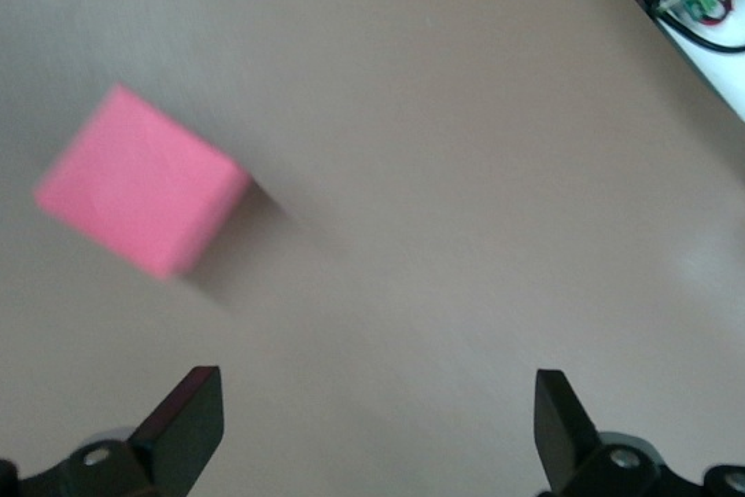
- how much further does the gripper need to advance to be level with the pink block at pixel x=137, y=181
[centimetres]
- Approximately 6.7 centimetres.
- how much do we shift the wrist sideways to center the fingers on the pink block at pixel x=137, y=181
[centimetres]
- I'd say 10.7 centimetres to the left.
- Relative to the claw's center line in the wrist camera, how far up or down is the pink block at pixel x=137, y=181 in centimetres?
- About 6.5 centimetres up.
